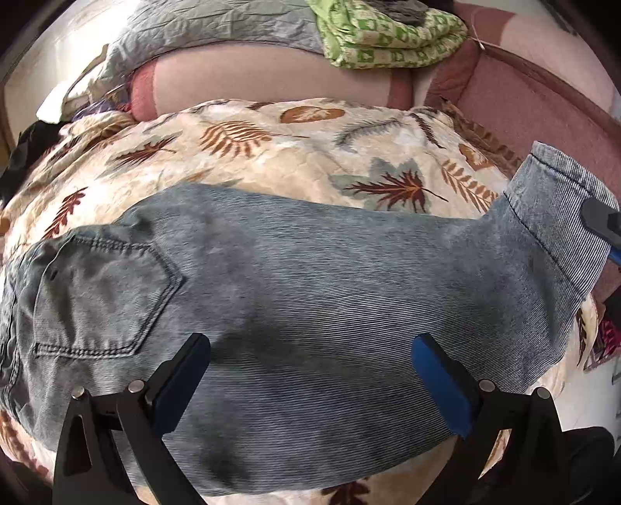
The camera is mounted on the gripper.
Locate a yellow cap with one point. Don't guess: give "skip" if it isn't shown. skip
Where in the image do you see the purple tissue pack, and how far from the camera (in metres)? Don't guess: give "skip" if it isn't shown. skip
